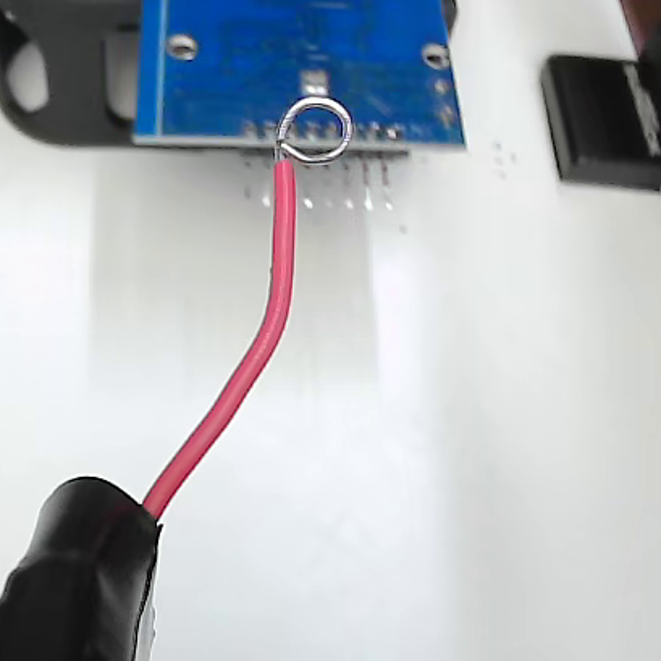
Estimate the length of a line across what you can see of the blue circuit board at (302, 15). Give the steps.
Real size: about 8.8 cm
Edges: (143, 15), (442, 15)
Size in the image = 442 - 143 = 299 px
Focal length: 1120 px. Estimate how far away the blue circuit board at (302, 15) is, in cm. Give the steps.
Distance = focal length * real size / size in the image = 1120 * 8.8 / 299 = 33.0 cm
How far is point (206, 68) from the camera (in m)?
0.300
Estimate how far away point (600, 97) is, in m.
0.375
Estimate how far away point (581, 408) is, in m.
0.333
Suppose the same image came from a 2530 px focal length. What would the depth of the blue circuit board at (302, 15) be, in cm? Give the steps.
Distance = focal length * real size / size in the image = 2530 * 8.8 / 299 = 74.5 cm
